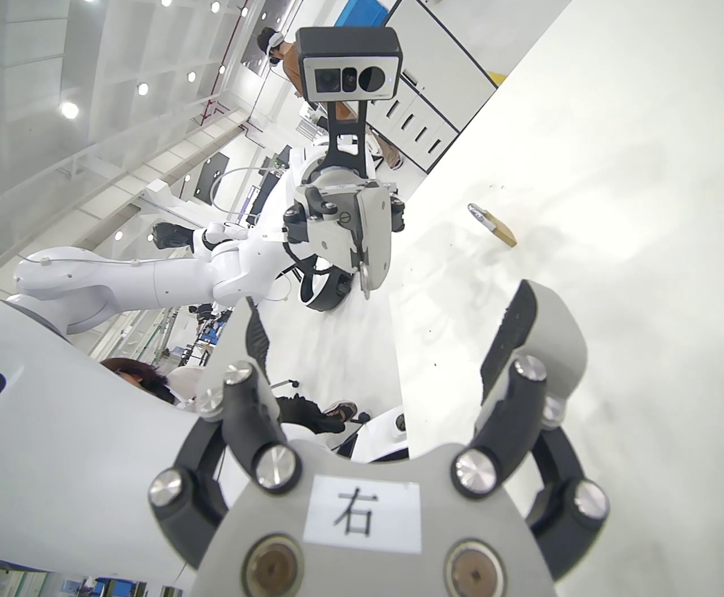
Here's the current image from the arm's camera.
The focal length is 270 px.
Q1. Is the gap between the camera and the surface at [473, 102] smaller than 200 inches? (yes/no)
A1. yes

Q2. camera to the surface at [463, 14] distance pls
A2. about 3162 millimetres

